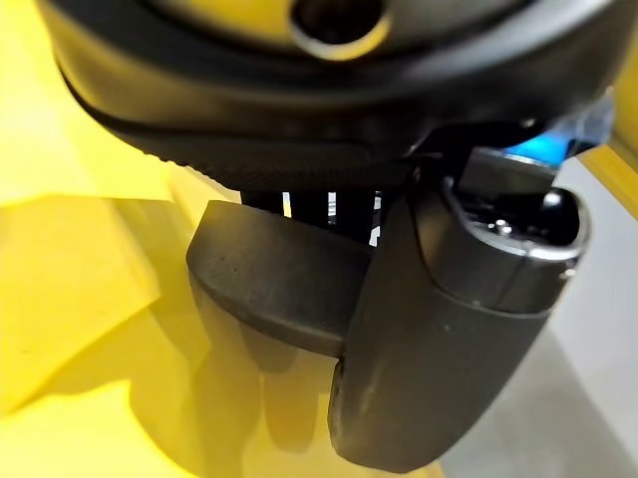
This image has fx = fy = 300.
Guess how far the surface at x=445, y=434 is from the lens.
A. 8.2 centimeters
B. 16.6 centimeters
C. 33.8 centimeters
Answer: A
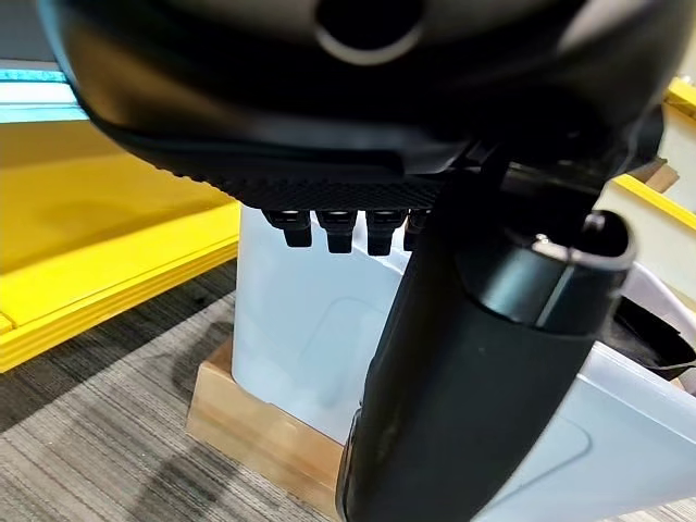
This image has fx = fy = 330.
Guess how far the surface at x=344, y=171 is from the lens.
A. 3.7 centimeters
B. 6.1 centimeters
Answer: B
